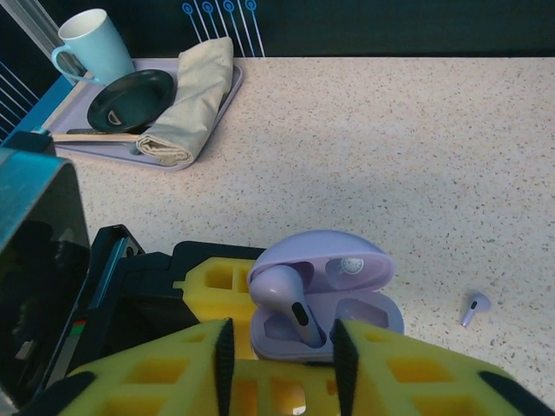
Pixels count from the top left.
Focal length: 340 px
Query: How far into the scene is pixel 43,242, counting from the camera?
A. 6.9 centimetres B. 4.0 centimetres
Result: A.
Query: Check which of pixel 401,347 and pixel 274,111 is farther from the camera.
A. pixel 274,111 B. pixel 401,347
Result: A.
Query: Which of pixel 268,185 and pixel 292,70 is at the front, depth-wise?
A. pixel 292,70 B. pixel 268,185
Result: B.
Query: How far does the camera sit from pixel 161,184?
A. 24.1 centimetres B. 46.2 centimetres
Result: B.
Query: camera to pixel 84,375 distance pls
A. 6.2 centimetres B. 19.6 centimetres C. 11.0 centimetres
Result: A.
Query: In three-dimensional space, how far apart are pixel 161,184 and pixel 268,185?
A. 32.4 centimetres B. 15.2 centimetres
Result: B.
